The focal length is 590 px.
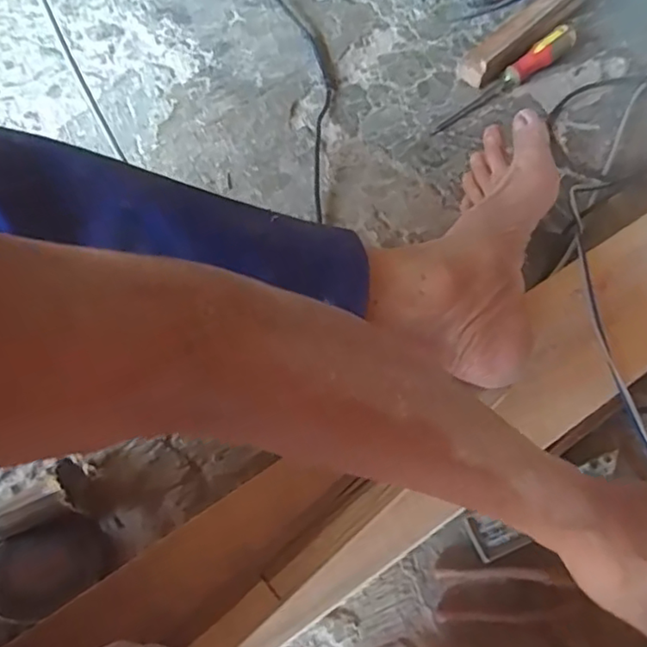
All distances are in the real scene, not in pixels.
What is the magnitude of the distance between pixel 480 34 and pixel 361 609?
2.411 feet

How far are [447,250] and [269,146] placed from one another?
36.7 centimetres

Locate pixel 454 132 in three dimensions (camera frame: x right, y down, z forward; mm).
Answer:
(161, -235, 731)

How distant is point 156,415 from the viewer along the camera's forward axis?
0.738ft

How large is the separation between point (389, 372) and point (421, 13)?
73.8 cm

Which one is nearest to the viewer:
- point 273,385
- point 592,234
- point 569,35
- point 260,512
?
point 273,385

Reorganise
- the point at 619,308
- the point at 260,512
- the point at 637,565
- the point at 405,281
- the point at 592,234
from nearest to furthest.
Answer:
the point at 637,565
the point at 405,281
the point at 260,512
the point at 619,308
the point at 592,234

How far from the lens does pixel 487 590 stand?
494 mm

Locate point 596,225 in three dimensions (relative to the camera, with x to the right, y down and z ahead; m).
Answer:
(0.296, -0.106, 0.640)

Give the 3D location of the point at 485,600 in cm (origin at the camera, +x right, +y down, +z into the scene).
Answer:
(13.5, 23.1, 48.8)

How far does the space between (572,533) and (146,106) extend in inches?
27.80

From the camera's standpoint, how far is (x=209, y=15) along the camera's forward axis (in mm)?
846

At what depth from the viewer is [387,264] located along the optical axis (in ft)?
1.39

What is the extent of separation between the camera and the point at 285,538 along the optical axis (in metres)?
0.43

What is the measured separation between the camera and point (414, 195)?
0.69 m

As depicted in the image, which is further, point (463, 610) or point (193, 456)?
point (193, 456)

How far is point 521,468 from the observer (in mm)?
289

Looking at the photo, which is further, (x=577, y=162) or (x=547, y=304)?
(x=577, y=162)

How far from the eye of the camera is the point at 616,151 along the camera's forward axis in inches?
27.27

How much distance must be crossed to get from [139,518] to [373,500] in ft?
0.81

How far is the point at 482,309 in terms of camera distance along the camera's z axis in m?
0.43

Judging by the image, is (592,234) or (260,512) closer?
(260,512)

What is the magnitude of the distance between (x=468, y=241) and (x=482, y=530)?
0.806ft
